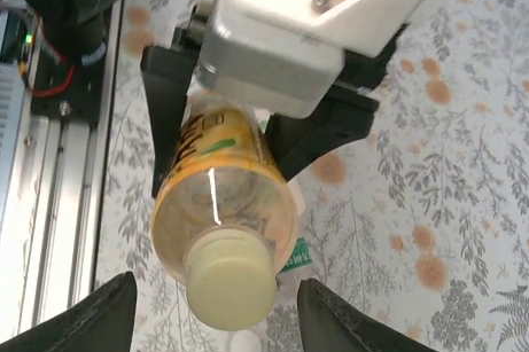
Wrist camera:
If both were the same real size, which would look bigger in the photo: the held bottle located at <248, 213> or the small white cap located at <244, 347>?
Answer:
The held bottle.
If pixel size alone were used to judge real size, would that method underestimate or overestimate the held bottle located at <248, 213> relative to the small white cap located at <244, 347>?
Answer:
Overestimate.
